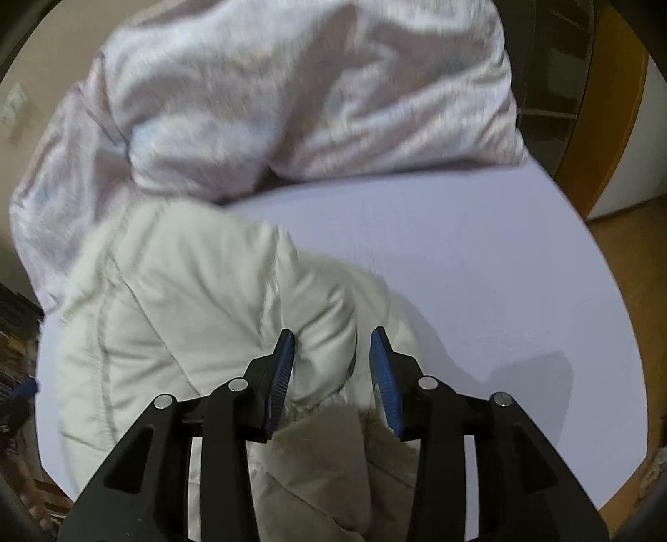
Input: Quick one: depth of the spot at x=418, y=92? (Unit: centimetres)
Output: Approx. 22.5 centimetres
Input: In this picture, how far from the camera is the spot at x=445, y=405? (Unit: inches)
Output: Approx. 2.6 inches
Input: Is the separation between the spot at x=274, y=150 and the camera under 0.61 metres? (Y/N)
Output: Y
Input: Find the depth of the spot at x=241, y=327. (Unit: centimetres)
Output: Approx. 13.6 centimetres
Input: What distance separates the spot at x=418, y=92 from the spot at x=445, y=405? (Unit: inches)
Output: Approx. 11.8 inches
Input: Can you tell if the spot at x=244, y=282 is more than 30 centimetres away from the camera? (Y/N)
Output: N
